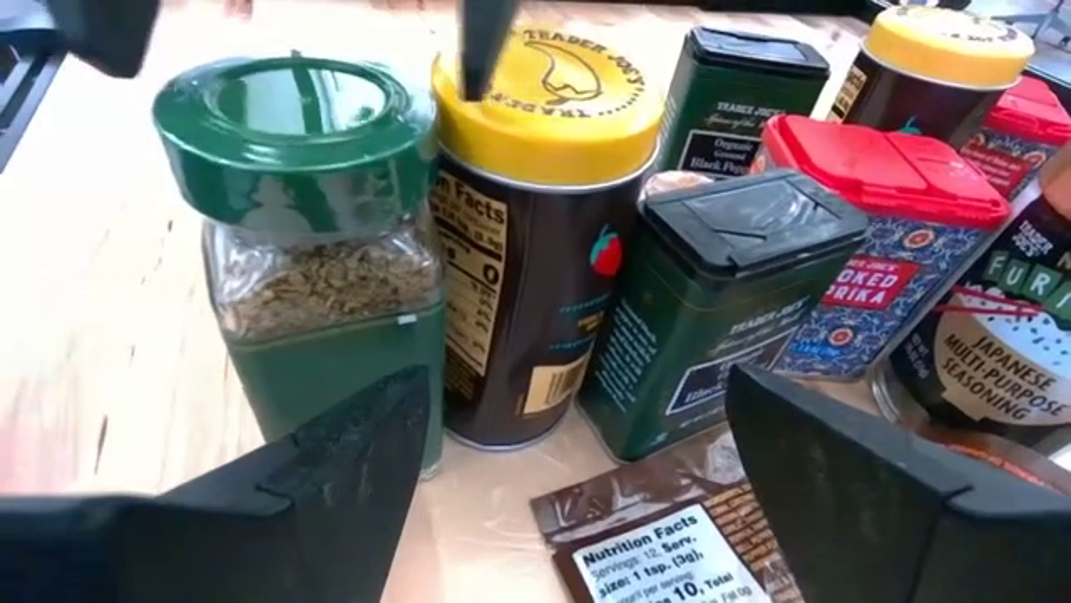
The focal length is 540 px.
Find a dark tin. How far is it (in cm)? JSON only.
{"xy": [720, 302], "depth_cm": 12.2}
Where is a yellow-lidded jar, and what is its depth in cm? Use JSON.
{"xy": [534, 218], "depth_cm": 10.5}
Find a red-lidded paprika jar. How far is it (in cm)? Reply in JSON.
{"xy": [897, 252], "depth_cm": 16.3}
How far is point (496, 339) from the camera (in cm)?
13.0
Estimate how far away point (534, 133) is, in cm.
9.3
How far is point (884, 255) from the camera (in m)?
0.164
